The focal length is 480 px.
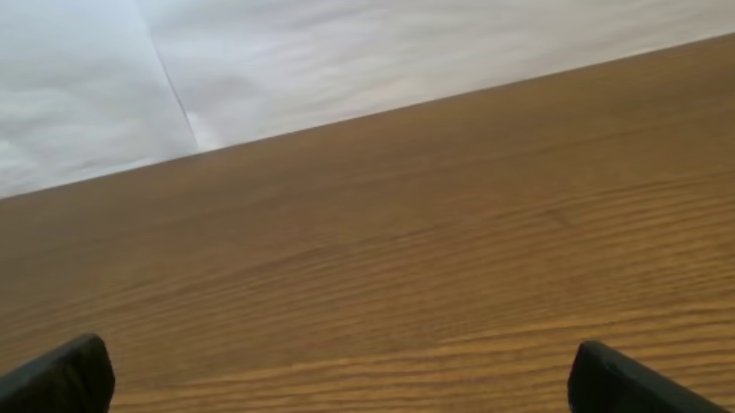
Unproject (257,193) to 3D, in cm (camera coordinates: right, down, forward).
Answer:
(-12.2, -1.4, 52.6)

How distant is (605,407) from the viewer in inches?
3.42

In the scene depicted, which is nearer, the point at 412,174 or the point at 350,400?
the point at 350,400

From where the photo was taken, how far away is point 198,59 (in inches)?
22.99

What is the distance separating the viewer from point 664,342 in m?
0.282

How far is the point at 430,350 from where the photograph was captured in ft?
1.019

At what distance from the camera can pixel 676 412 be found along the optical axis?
0.072 meters

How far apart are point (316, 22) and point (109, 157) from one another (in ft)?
1.123

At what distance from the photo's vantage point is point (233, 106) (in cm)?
62.1

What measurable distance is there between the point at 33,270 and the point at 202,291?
23.0cm

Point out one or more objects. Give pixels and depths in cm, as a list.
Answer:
- white backdrop (309, 33): 57.7 cm

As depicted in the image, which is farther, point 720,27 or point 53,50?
point 720,27

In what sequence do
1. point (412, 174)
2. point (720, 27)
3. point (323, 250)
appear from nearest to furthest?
point (323, 250) < point (412, 174) < point (720, 27)

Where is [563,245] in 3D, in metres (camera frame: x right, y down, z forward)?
(0.144, 0.029, 0.365)

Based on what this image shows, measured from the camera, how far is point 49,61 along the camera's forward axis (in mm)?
573

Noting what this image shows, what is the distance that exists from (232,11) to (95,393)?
21.51 inches

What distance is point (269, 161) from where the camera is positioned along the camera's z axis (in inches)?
23.10

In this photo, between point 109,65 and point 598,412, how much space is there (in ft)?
2.118
